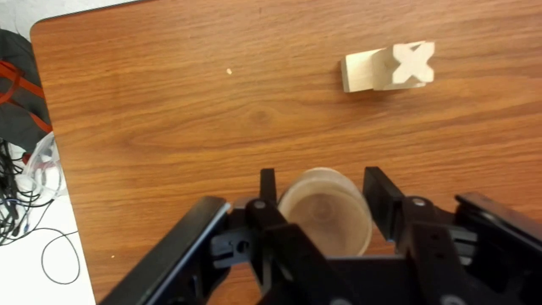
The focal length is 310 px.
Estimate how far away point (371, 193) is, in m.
0.159
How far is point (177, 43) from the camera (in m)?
0.287
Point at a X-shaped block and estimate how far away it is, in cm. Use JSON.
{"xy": [413, 64], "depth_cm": 20.9}
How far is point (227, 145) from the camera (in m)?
0.299
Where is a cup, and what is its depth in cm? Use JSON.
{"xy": [326, 218], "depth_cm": 15.6}
